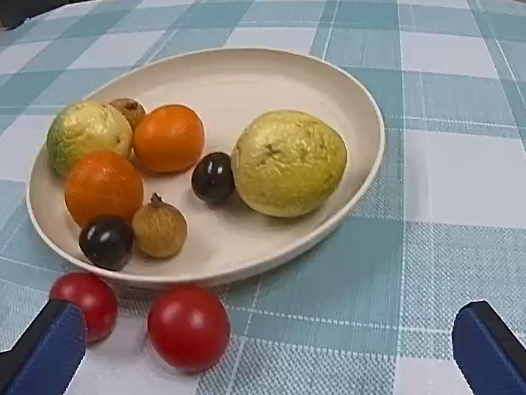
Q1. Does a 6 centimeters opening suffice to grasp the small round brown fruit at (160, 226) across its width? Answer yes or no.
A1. Yes.

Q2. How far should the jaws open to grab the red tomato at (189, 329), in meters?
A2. 0.03 meters.

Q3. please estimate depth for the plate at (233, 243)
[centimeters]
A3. 21 centimeters.

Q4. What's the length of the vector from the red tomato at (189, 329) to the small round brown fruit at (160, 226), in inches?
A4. 2 inches.

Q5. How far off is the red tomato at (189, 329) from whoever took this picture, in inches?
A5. 6 inches.

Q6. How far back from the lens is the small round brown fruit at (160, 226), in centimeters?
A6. 19 centimeters.

